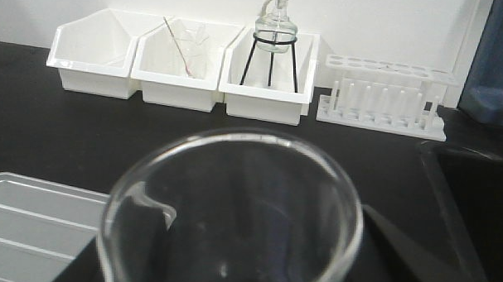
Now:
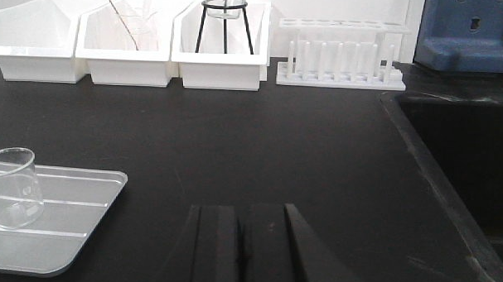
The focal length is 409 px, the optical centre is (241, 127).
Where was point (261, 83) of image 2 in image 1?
[301, 117]
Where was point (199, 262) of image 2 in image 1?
out of view
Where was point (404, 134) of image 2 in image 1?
[439, 194]
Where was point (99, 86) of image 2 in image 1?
[149, 105]
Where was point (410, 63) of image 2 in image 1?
[454, 108]
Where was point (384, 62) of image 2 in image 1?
[429, 105]
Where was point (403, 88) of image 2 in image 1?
[443, 138]
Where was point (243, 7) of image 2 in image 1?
[292, 42]
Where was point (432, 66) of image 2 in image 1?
[476, 117]
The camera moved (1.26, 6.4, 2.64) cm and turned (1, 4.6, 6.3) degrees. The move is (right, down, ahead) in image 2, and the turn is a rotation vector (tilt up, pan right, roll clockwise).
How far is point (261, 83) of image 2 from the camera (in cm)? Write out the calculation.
In image 1: (301, 117)
Lens distortion: small
Corrected for the turn = (301, 117) rotated by (-1, -4.6, -6.3) degrees = (267, 120)
Shift in y = 120 - 83 = 37 px
Pixels from centre = 120 - 127 = -7 px
Depth = (focal length * move down - pixels from centre * move ahead) / shift = (409 * 6.4 - (-7) * 2.64) / 37 = (2617.6 - (-18.48)) / 37 = 2636.08 / 37 = 71.2 cm
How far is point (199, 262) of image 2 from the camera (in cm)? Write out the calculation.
In image 1: out of view, so can't triangulate
Depth ~ 8.7 cm
